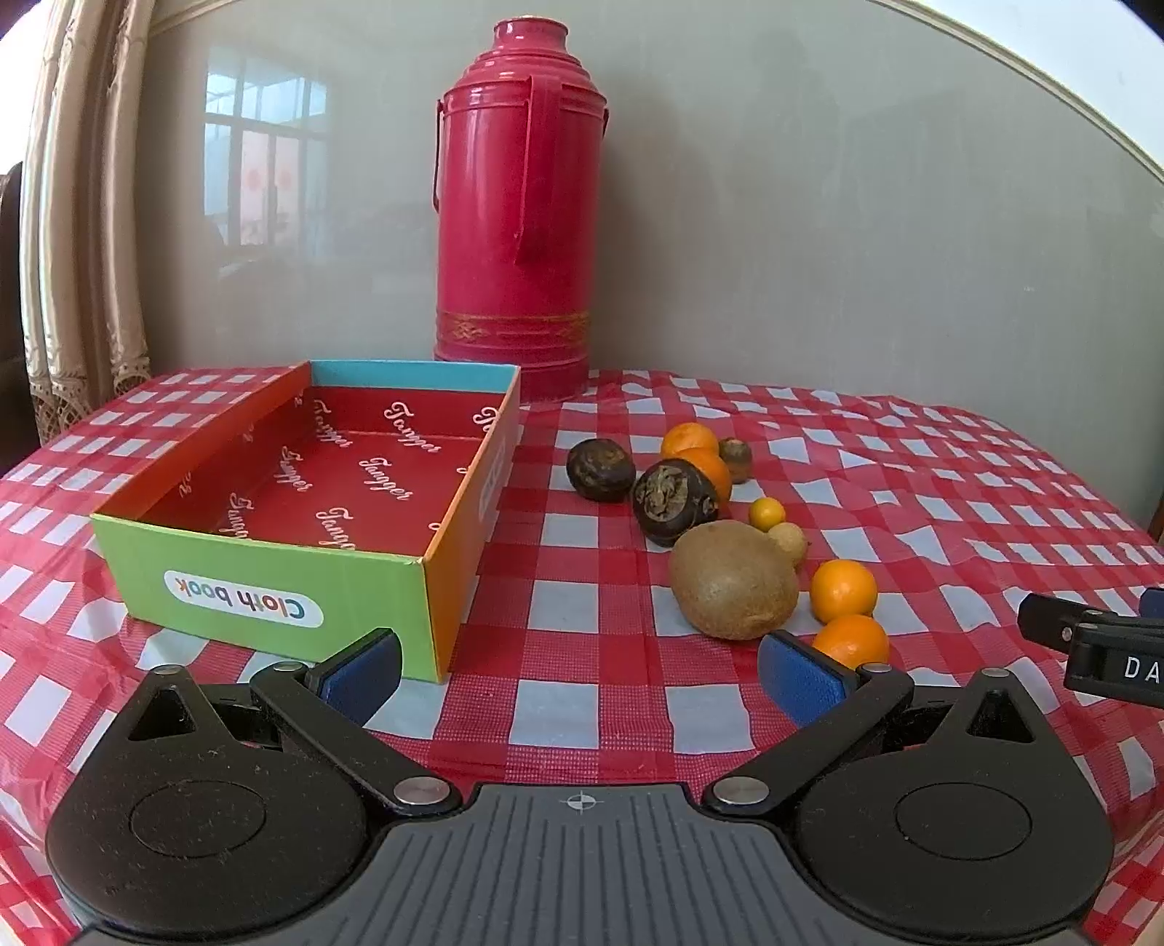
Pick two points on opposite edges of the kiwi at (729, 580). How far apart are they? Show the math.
Actual size ~ 4.9 cm
Edge pixels: (678, 602), (788, 556)
Apparent size = sqrt((788 - 678)**2 + (602 - 556)**2) = 119 px
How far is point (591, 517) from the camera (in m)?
0.30
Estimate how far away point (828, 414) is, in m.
0.50
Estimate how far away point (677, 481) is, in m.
0.27
